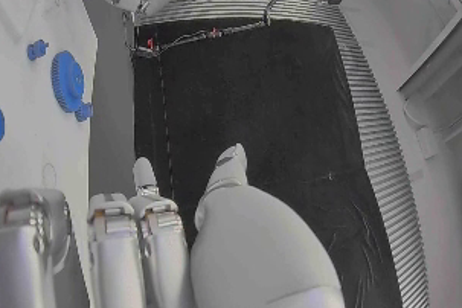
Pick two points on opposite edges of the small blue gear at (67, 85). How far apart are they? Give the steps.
Actual size: about 6.1 cm
Opposite edges: (67, 51), (67, 112)
Size in the image = 112 - 51 = 61 px
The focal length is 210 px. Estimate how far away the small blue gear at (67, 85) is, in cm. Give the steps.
Distance from the camera = focal length * actual size / size in the image = 210 * 6.1 / 61 = 21.0 cm
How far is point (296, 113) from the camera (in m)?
1.046
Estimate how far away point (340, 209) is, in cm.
97.4
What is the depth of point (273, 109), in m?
1.032
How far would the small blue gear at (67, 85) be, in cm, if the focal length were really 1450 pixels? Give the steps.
Distance from the camera = focal length * actual size / size in the image = 1450 * 6.1 / 61 = 145.0 cm
